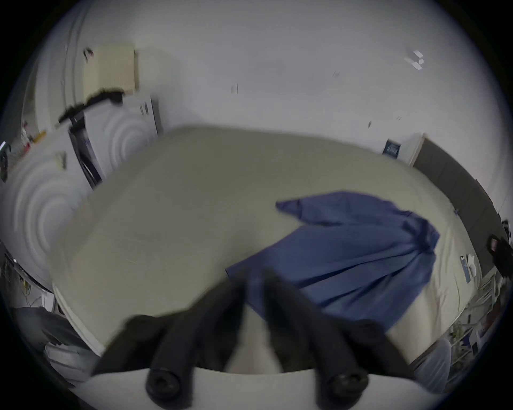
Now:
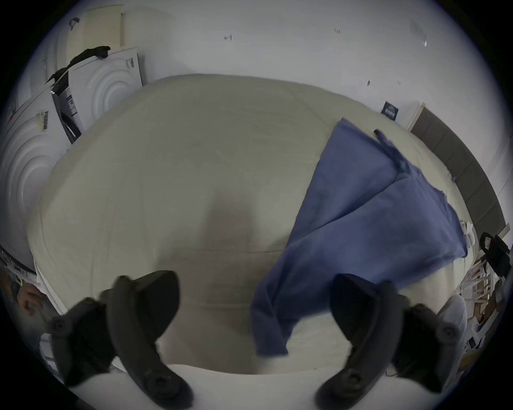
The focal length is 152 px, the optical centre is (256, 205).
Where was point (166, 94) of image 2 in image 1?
[176, 147]
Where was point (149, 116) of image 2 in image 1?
[160, 181]
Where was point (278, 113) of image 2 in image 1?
[282, 189]
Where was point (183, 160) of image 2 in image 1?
[194, 253]
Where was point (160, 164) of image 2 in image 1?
[175, 254]
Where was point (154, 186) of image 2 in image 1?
[172, 277]
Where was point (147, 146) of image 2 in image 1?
[160, 227]
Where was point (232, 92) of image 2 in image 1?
[239, 154]
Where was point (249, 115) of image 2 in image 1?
[253, 194]
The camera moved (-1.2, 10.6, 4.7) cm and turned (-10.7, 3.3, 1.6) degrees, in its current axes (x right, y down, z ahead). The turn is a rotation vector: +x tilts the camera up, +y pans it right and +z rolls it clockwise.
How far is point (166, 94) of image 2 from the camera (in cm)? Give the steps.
Same point in image 1: (176, 147)
Lens distortion: too large to triangulate
Estimated depth ~ 39.2 cm
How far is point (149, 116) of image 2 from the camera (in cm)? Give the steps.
Same point in image 1: (160, 181)
Lens distortion: too large to triangulate
Estimated depth ~ 28.2 cm
